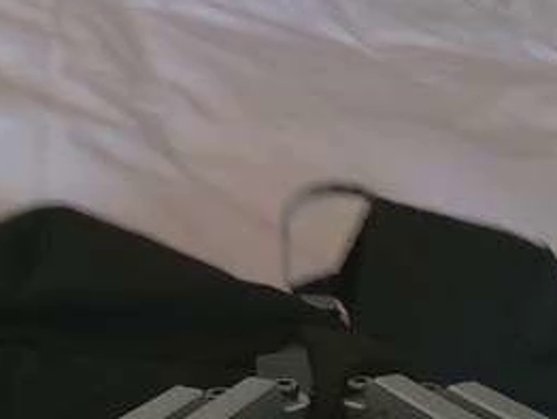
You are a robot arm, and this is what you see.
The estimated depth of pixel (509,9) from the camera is 1299 millimeters.
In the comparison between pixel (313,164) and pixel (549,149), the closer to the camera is pixel (313,164).
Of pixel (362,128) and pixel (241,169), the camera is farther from pixel (362,128).
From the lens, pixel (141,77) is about 668 millimeters away.
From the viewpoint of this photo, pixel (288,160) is 571 millimeters away.
